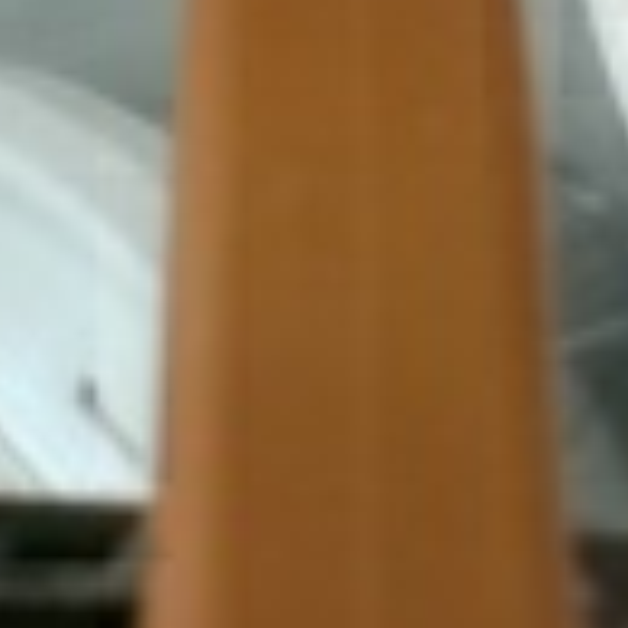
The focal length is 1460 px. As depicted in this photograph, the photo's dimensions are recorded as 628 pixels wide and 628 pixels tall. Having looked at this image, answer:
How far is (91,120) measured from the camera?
0.20m

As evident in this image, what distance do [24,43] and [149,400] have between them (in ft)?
0.59

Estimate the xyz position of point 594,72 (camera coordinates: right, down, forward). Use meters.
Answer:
(0.045, -0.039, 0.244)

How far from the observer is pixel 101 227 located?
181mm

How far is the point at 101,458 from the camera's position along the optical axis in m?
0.20

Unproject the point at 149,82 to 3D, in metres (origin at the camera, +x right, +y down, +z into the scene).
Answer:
(-0.036, -0.050, 0.322)

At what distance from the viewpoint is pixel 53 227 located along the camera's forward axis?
0.20 m

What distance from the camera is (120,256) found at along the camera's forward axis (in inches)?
7.04

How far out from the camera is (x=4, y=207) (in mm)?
212

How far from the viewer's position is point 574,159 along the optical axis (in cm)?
24.8

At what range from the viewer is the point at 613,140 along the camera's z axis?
0.24 m

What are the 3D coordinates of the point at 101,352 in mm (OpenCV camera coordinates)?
(-29, 5, 202)

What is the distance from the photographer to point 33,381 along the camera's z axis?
0.699 feet
